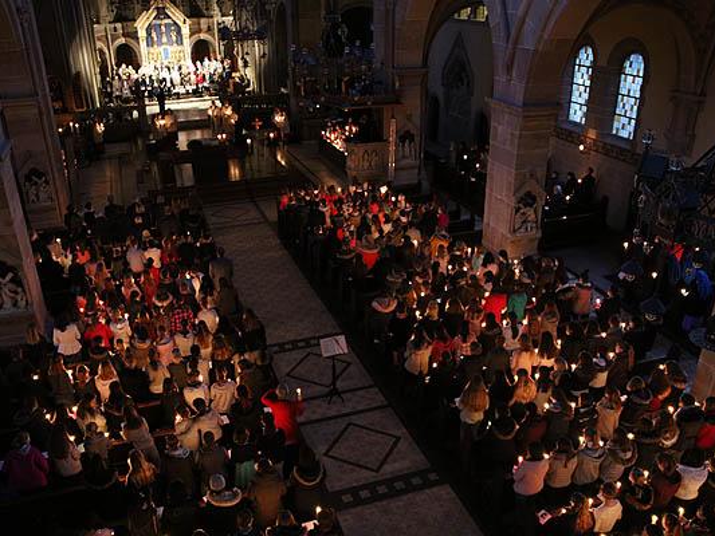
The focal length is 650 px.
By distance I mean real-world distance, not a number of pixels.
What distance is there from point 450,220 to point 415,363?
25.8 ft

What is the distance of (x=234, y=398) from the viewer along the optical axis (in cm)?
957

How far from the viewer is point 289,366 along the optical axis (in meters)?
12.0

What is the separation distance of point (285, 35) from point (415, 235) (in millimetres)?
20922

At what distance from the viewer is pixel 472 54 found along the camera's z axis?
24.1 metres

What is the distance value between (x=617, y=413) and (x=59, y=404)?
772cm

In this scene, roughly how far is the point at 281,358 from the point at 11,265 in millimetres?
5066

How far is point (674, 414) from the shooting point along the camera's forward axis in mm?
8970

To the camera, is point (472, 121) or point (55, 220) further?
point (472, 121)

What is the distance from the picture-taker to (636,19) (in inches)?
670

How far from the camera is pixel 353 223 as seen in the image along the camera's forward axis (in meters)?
15.3

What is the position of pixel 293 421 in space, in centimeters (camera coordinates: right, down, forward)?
(-91, 216, 907)

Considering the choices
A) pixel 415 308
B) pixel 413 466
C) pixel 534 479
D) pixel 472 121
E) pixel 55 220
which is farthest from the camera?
pixel 472 121

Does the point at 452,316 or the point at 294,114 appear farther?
the point at 294,114

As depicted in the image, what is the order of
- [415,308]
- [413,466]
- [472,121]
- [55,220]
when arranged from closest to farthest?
[413,466]
[415,308]
[55,220]
[472,121]

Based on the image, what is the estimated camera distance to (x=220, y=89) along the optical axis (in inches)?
1341

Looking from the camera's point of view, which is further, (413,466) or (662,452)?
(413,466)

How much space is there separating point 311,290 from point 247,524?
8211 millimetres

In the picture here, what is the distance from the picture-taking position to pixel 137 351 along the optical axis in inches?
396

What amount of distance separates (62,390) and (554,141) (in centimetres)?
1644

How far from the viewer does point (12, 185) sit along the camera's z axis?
1139cm

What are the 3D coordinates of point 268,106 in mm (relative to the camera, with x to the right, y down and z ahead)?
(-4115, -7500, 29911)

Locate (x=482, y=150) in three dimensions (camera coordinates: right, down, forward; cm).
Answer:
(424, -399, 2213)
